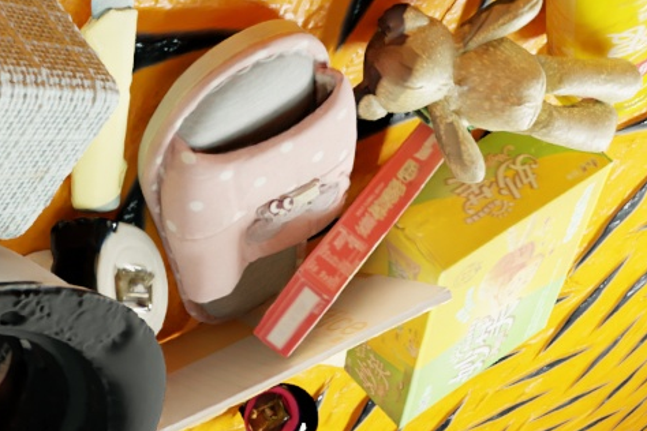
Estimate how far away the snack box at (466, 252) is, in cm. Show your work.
Edges: (603, 153), (393, 421)
True span ~ 23.9 cm
Span in pixels = sqrt((603 - 393)**2 + (421 - 153)**2) = 340 px
Focal length ~ 1250 px
Distance = focal length * true span / span in pixels = 1250 * 23.9 / 340 = 87.9 cm
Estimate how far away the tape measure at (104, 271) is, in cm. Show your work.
Edges: (51, 231), (168, 298)
True span ~ 6.8 cm
Span in pixels = sqrt((168 - 51)**2 + (298 - 231)**2) = 135 px
Distance = focal length * true span / span in pixels = 1250 * 6.8 / 135 = 63.0 cm
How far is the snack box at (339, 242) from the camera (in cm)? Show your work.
Edges: (432, 131), (267, 346)
True span ~ 15.4 cm
Span in pixels = sqrt((432 - 267)**2 + (346 - 131)**2) = 271 px
Distance = focal length * true span / span in pixels = 1250 * 15.4 / 271 = 71.0 cm
